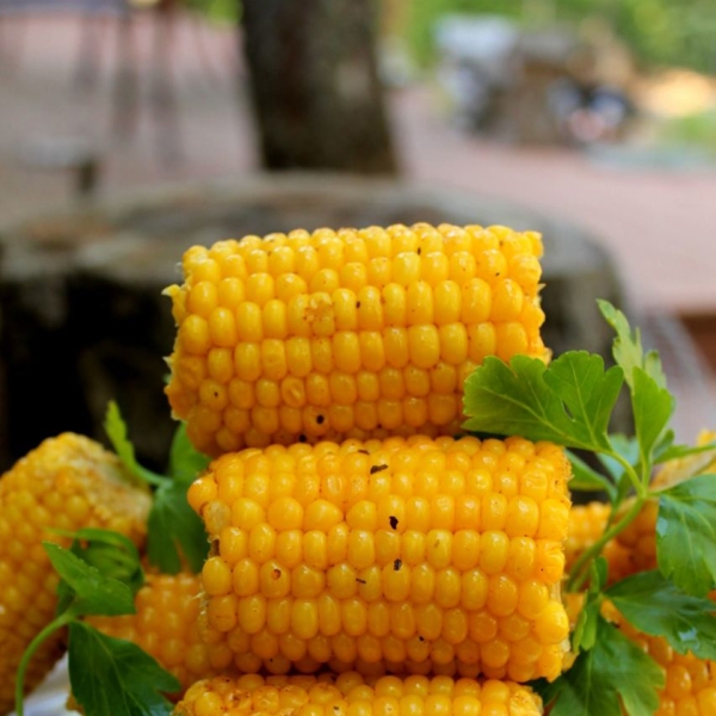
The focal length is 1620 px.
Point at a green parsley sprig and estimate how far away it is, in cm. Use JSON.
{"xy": [167, 500], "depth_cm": 38.9}
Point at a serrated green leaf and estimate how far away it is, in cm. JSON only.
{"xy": [544, 399], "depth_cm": 34.4}
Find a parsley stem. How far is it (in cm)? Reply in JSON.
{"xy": [599, 545], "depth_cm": 36.7}
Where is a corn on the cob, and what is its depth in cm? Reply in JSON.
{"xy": [389, 554], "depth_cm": 33.6}
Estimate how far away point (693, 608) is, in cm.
34.8
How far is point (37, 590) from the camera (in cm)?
38.3
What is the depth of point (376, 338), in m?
0.352
